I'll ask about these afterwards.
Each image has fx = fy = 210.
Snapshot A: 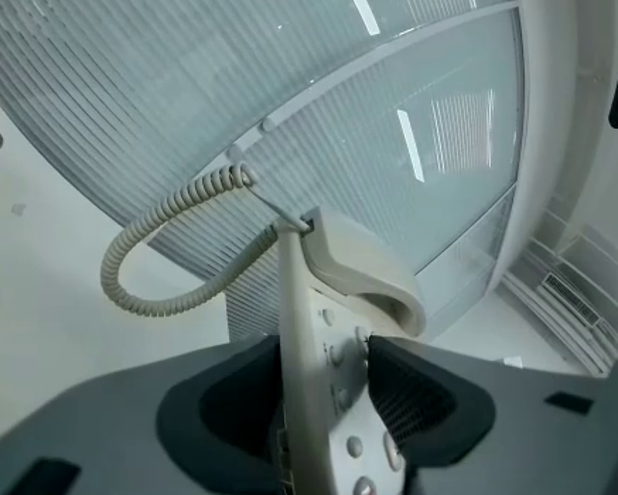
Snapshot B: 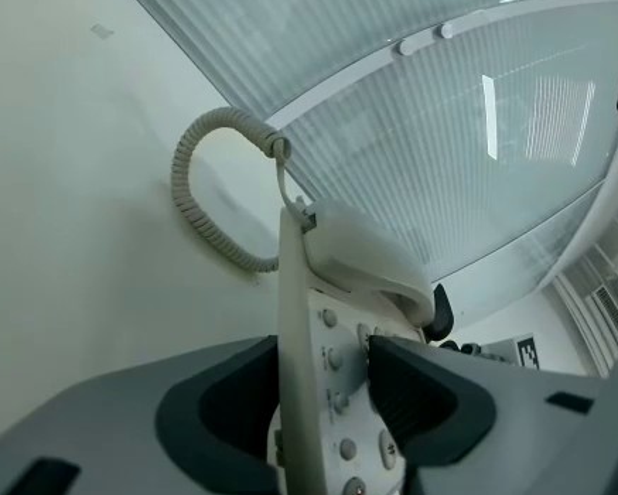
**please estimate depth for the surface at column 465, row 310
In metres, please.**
1.661 meters

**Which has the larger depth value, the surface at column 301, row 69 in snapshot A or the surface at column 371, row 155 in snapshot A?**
the surface at column 371, row 155 in snapshot A

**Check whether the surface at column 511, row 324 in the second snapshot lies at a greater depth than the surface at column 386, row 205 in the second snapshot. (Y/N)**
Y

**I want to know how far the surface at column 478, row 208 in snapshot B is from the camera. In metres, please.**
0.665 meters

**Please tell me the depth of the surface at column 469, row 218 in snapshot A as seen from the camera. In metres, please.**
0.991 meters

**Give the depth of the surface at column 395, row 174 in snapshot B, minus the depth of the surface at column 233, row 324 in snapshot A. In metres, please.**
-0.337 meters

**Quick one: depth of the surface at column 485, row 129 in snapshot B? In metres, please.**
0.434 meters

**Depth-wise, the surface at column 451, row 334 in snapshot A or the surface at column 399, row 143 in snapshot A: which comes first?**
the surface at column 399, row 143 in snapshot A

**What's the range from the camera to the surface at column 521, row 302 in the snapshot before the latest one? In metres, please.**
2.239 meters

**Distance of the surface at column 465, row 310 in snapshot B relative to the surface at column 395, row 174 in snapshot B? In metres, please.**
1.851 meters

